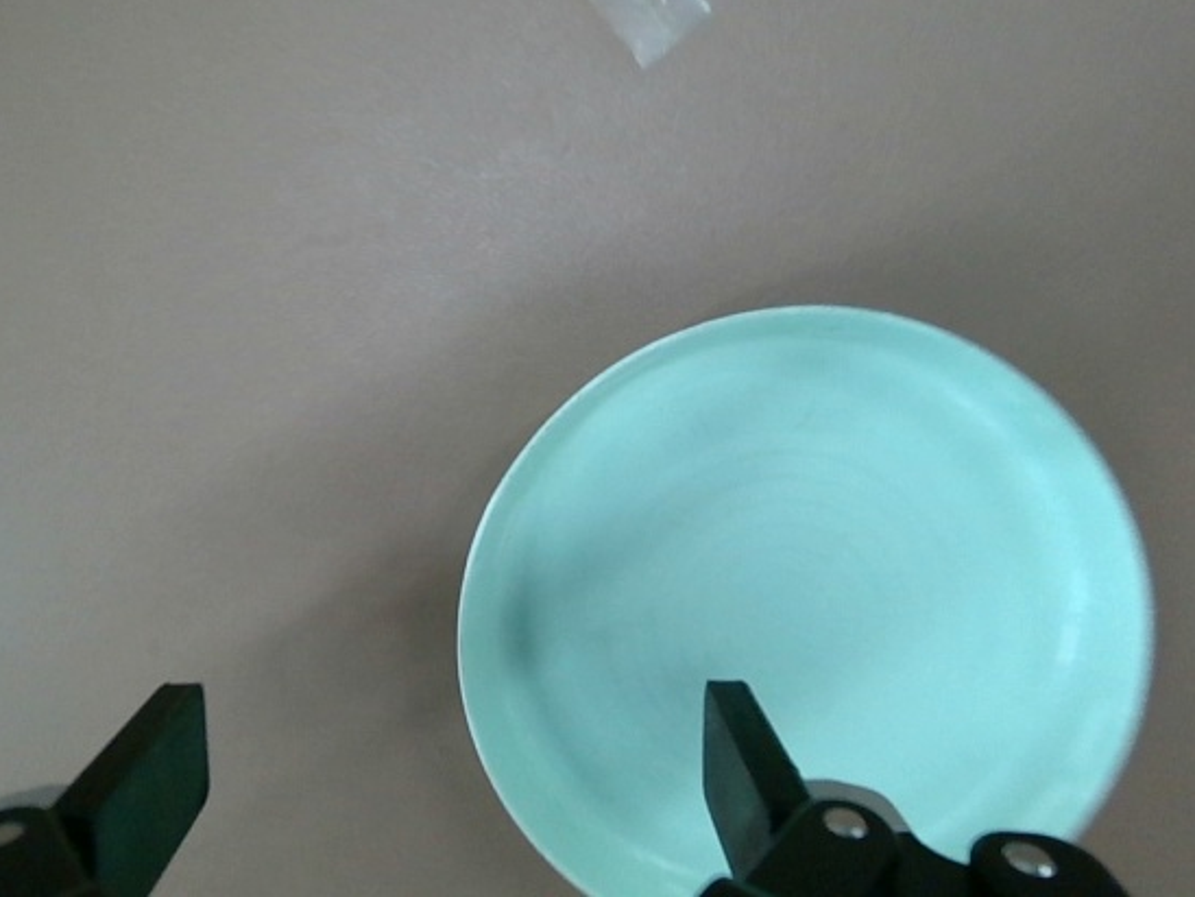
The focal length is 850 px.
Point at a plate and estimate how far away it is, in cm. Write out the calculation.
Location: (829, 505)
Opposite edges: (459, 640), (1140, 546)
Apparent size = sqrt((1140 - 459)**2 + (640 - 546)**2) = 687 px
Physical size ~ 18.9 cm
Depth = focal length * physical size / apparent size = 850 * 18.9 / 687 = 23.4 cm
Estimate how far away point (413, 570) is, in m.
0.250
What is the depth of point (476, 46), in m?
0.229
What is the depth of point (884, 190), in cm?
23.0
